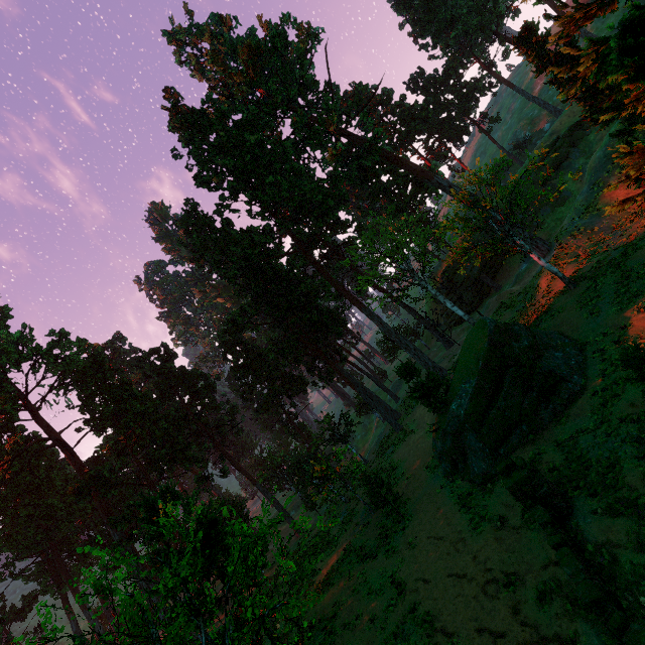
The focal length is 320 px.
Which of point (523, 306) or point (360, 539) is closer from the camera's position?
point (360, 539)

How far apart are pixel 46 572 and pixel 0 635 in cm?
1000

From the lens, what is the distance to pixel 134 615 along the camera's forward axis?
830cm

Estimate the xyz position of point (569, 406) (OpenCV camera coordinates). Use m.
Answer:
(11.68, 3.97, 15.23)

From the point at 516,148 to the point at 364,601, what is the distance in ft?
221

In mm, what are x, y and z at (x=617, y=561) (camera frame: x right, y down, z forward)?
(8091, 6570, 8852)

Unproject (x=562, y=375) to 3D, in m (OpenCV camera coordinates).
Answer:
(11.84, 2.61, 15.88)

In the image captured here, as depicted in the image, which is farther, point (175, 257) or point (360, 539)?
point (175, 257)

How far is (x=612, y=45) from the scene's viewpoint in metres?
8.79

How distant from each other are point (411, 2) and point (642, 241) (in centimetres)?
5165

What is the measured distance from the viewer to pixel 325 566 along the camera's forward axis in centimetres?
2278

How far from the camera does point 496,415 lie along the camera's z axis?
16000 millimetres

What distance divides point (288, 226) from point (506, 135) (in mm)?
61790

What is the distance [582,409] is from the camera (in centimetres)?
1452

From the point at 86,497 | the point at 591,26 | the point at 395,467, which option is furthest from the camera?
the point at 591,26

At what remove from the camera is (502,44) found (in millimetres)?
48656

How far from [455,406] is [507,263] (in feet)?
112

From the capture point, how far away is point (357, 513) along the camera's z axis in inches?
1014

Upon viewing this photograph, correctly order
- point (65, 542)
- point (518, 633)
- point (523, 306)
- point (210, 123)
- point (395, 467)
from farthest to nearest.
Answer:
point (65, 542)
point (210, 123)
point (523, 306)
point (395, 467)
point (518, 633)

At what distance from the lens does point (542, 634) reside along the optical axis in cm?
944

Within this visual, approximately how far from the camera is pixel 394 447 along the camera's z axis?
29.7m

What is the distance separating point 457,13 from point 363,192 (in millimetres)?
27836

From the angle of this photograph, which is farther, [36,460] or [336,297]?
[36,460]
